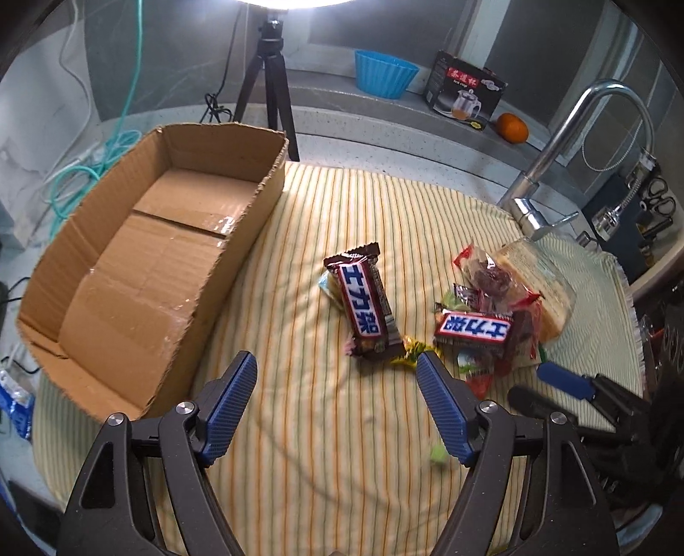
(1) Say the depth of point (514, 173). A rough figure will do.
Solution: 0.42 metres
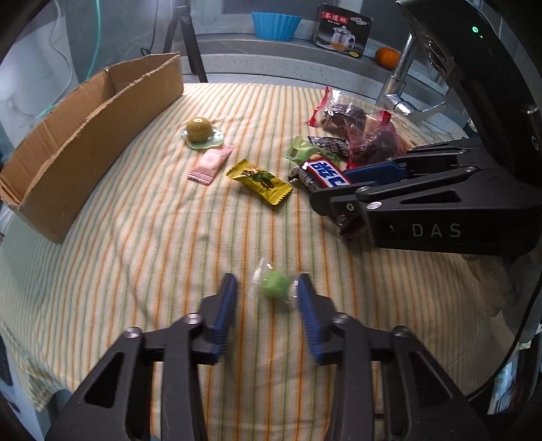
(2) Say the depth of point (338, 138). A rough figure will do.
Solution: 0.19 metres
